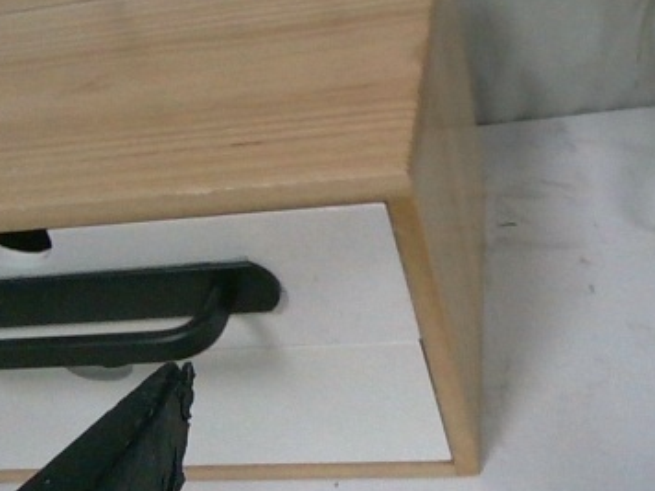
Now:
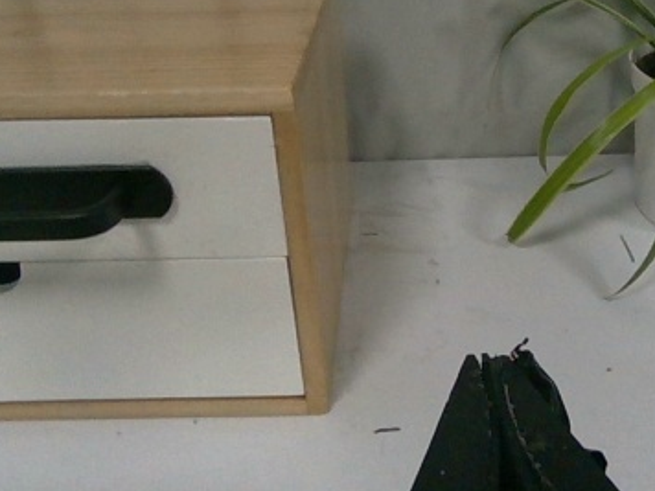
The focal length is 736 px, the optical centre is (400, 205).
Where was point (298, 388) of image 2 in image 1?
[445, 455]
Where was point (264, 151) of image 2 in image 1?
[381, 240]
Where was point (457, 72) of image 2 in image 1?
[598, 19]
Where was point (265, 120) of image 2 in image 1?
[379, 207]
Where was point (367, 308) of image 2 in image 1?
[513, 326]
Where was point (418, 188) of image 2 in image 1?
[559, 158]
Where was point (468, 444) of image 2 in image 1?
on the gripper
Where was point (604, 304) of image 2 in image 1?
out of view
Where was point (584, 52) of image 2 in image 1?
out of view
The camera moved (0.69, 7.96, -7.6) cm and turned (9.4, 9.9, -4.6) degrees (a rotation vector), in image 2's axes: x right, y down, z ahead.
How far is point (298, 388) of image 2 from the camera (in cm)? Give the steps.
Match in image 1: (445, 455)
Lens distortion: small
Without the rotation = (445, 455) rotated by (-9.4, -9.9, 4.6) degrees = (289, 599)
Disparity in y = 599 - 388 = 211 px
Pixels from centre = 599 - 205 = 394 px
Depth = (focal length · move down - pixels from centre · move ahead) / disparity = (736 · 7.96 - 394 · (-7.6)) / 211 = (5858.56 - (-2994.4)) / 211 = 8852.96 / 211 = 42.0 cm
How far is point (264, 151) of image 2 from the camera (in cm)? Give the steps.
Match in image 1: (381, 240)
Lens distortion: small
Without the rotation = (381, 240) rotated by (-9.4, -9.9, 4.6) degrees = (242, 358)
Disparity in y = 358 - 151 = 207 px
Pixels from centre = 358 - 205 = 153 px
Depth = (focal length · move down - pixels from centre · move ahead) / disparity = (736 · 7.96 - 153 · (-7.6)) / 207 = (5858.56 - (-1162.8)) / 207 = 7021.36 / 207 = 33.9 cm
